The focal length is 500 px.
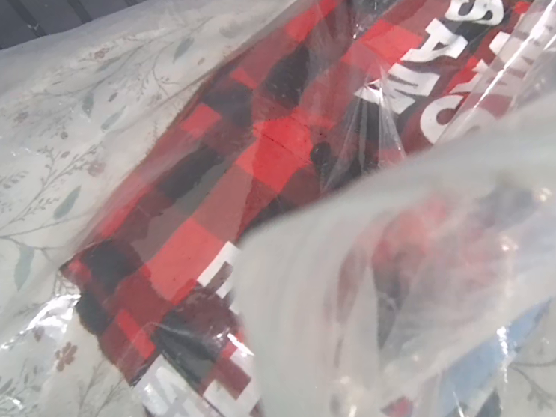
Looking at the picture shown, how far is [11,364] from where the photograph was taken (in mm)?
364

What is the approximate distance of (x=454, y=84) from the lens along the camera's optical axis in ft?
0.811

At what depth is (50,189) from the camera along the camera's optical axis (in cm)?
43.8

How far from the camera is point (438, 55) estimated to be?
256 mm

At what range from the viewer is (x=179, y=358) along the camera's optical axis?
24.1cm

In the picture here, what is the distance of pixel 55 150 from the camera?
458 mm

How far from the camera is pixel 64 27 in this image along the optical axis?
57.6cm

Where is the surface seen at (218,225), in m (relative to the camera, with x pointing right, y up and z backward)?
(-0.027, -0.008, -0.255)

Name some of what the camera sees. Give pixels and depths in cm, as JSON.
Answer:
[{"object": "red-and-black plaid cloth", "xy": [241, 162], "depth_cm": 26.3}]

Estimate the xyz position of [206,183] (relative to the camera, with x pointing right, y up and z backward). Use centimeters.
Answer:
(-3.5, 1.2, -26.8)

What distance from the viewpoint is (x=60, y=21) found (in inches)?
22.41
